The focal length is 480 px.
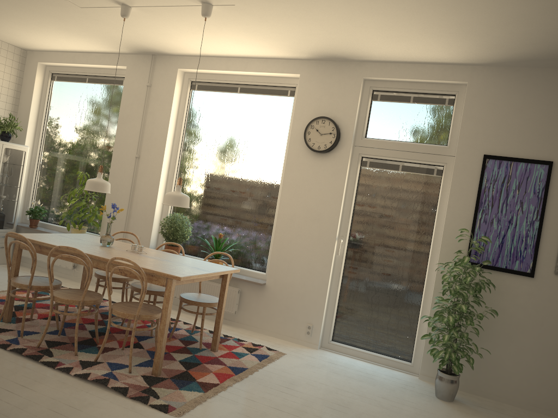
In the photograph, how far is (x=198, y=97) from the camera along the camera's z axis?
575cm

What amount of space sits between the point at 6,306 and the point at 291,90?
344 cm

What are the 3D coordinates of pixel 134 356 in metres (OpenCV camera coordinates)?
(-1.13, 1.18, 3.78)

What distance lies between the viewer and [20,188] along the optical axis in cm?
640

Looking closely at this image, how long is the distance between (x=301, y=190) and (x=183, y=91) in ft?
6.61

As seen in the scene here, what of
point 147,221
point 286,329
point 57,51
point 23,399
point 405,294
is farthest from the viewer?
point 57,51

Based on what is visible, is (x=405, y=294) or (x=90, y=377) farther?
(x=405, y=294)

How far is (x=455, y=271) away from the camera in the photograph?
157 inches

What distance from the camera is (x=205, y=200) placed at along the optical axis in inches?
222

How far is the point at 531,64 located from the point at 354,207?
2.00 meters

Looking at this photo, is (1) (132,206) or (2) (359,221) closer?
(2) (359,221)

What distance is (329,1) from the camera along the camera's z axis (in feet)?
11.6

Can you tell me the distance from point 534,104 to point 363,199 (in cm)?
172

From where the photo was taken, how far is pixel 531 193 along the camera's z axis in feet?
13.6

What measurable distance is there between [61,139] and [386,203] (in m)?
4.51

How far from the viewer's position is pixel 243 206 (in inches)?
214

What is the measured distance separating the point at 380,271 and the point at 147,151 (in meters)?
3.05

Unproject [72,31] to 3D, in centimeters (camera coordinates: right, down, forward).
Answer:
(-230, -194, 537)

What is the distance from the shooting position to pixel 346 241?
4.85m

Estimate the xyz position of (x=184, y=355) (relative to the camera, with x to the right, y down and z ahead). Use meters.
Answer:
(-0.78, 1.25, 4.00)

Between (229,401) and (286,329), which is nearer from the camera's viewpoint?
(229,401)

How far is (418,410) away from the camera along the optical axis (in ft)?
12.1

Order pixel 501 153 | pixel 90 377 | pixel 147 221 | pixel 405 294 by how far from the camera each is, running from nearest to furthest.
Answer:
pixel 90 377, pixel 501 153, pixel 405 294, pixel 147 221
